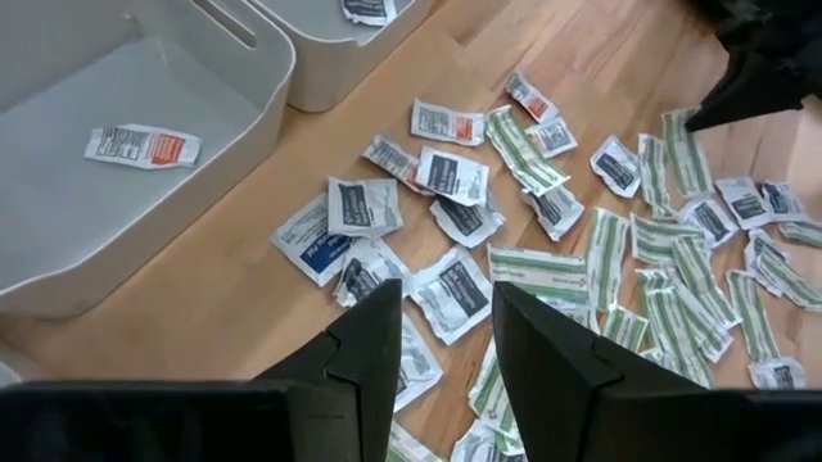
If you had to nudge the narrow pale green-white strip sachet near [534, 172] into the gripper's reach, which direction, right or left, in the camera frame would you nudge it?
Left
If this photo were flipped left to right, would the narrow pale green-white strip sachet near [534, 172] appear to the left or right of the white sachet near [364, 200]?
Left
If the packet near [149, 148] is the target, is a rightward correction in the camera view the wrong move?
Yes
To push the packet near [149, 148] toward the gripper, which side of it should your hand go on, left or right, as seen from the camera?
Left
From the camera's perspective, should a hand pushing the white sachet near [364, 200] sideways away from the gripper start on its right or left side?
Right
